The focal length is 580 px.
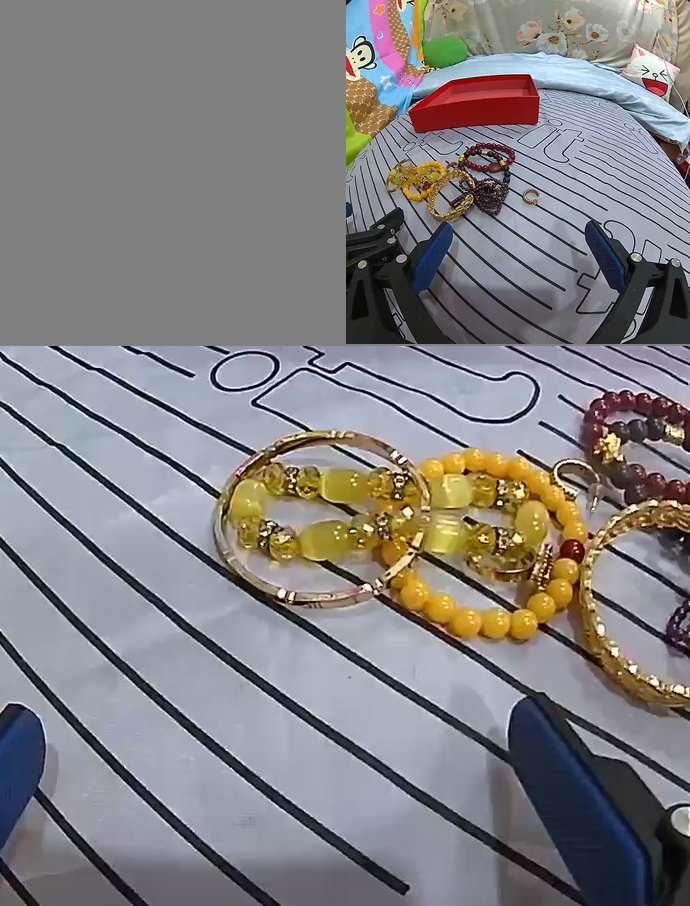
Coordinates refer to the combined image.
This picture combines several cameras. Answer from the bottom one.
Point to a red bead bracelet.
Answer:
[666, 450]

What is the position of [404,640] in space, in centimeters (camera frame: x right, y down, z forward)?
(1.5, 0.4, 14.3)

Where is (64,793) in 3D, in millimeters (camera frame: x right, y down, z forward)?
(-62, 40, 118)

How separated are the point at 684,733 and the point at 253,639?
113 millimetres

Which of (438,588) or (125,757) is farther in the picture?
(438,588)

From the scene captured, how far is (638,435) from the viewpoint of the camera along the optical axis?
0.562ft

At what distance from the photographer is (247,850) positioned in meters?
0.115

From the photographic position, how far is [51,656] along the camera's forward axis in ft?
0.445

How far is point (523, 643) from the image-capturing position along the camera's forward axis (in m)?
0.143

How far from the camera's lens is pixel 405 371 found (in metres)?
0.198

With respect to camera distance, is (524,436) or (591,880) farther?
(524,436)

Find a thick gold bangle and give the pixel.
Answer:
[666,606]

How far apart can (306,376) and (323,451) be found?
4.1 centimetres

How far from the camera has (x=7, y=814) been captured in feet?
0.307

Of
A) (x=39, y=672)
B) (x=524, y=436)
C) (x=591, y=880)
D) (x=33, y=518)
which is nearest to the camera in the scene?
(x=591, y=880)

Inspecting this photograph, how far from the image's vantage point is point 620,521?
0.508 ft

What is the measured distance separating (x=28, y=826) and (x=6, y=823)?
0.072ft

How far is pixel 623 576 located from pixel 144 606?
0.436 ft

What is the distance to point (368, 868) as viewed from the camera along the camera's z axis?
114 millimetres
